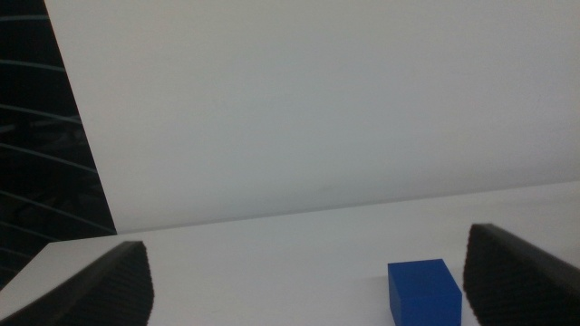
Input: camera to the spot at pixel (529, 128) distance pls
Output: About 620 mm.
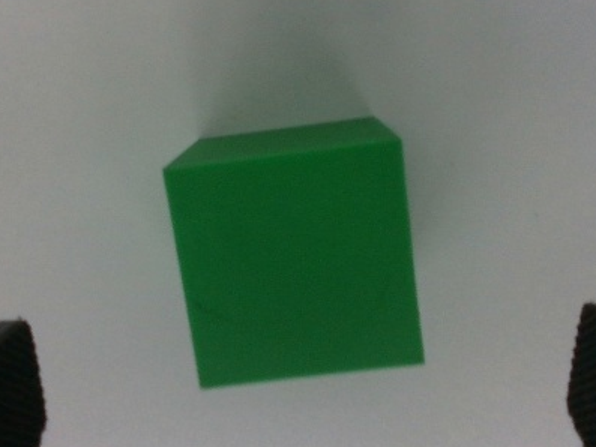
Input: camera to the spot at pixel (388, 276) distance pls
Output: About 140 mm.
